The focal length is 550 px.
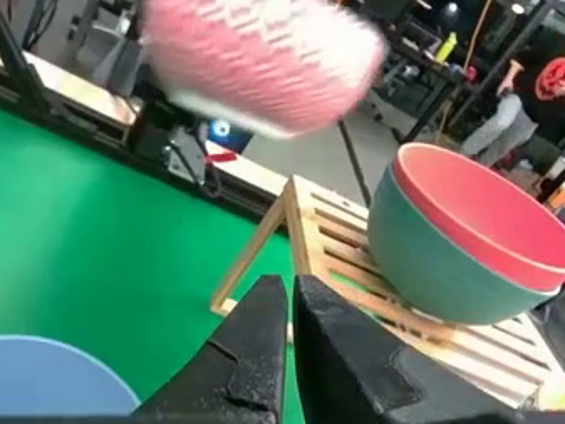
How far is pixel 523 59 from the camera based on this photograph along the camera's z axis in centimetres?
448.4

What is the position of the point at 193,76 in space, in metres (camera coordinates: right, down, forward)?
(-0.038, -0.058, 0.231)

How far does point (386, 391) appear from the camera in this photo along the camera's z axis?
0.211 feet

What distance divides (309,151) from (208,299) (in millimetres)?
3173

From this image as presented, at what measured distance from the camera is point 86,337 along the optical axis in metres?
0.44

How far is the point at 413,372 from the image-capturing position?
0.07 meters

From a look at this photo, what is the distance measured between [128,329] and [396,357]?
0.43 meters

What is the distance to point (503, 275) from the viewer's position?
1.147ft

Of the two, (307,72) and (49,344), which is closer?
(307,72)

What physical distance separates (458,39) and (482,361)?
14.897 ft

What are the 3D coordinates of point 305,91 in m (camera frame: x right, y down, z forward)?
(0.009, -0.049, 0.221)

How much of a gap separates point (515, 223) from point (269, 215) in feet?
0.69

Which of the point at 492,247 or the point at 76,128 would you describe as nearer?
the point at 492,247

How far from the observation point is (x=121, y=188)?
2.091ft

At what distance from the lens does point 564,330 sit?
3.41 metres

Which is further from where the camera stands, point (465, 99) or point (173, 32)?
point (465, 99)

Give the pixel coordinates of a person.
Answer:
[544, 81]

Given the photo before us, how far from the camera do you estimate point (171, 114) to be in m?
0.70
